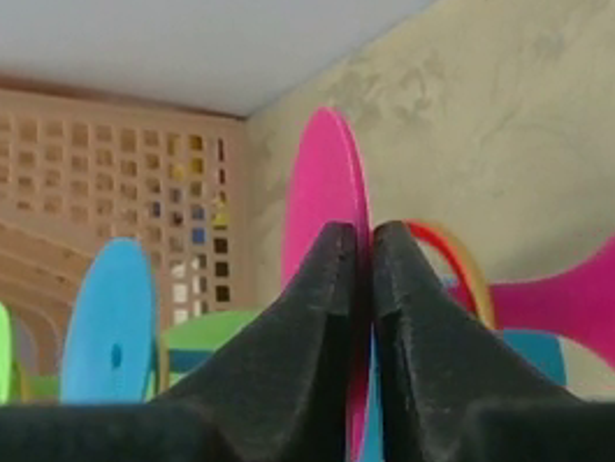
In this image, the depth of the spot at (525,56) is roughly 535 millimetres.
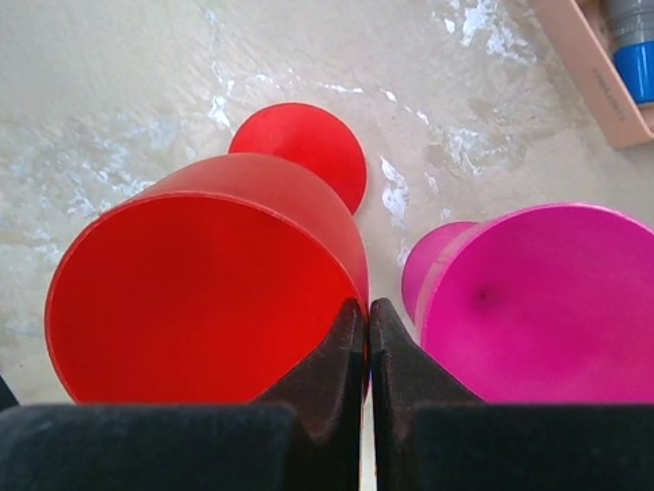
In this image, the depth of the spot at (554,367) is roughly 206 millimetres.
